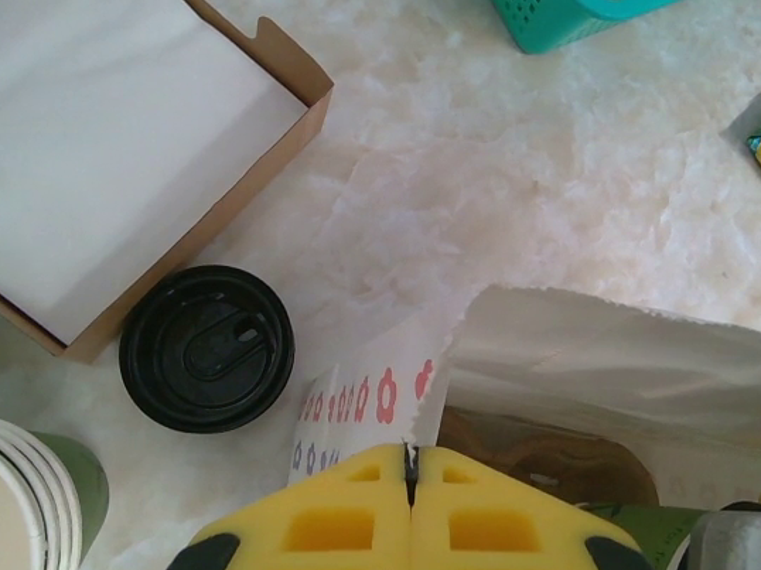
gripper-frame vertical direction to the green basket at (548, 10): Up
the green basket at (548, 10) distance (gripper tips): 371 mm
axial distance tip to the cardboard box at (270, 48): 297 mm
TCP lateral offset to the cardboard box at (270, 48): Left 87 mm
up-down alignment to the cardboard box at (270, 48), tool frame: Up 46 mm
